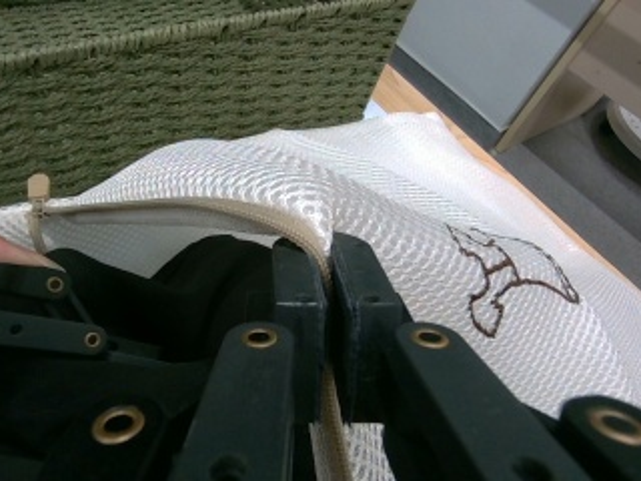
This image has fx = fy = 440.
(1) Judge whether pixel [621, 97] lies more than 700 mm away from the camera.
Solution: yes
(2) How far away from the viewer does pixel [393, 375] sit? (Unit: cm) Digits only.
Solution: 7.3
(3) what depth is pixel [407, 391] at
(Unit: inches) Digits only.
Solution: 2.6
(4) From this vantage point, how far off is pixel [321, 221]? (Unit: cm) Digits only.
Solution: 12.4
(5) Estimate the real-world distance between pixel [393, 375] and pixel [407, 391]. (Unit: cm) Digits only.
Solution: 0.7
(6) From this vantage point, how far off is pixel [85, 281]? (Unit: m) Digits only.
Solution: 0.160
